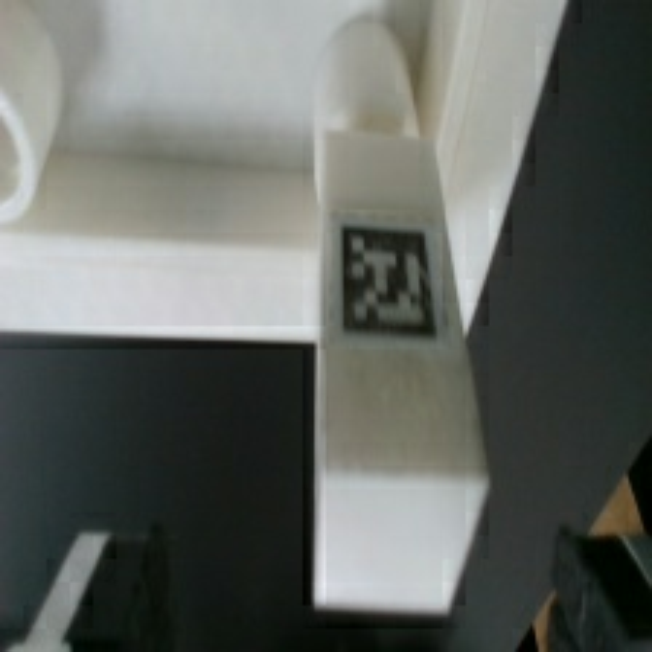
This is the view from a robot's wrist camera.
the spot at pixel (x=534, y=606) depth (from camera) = 0.368 m
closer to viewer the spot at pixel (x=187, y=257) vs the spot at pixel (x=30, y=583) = The spot at pixel (x=187, y=257)
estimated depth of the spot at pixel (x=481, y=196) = 0.146 m
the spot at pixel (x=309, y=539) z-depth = 0.300 m
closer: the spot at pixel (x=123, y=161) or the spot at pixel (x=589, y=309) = The spot at pixel (x=123, y=161)
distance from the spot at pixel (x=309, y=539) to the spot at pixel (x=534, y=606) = 0.194 m
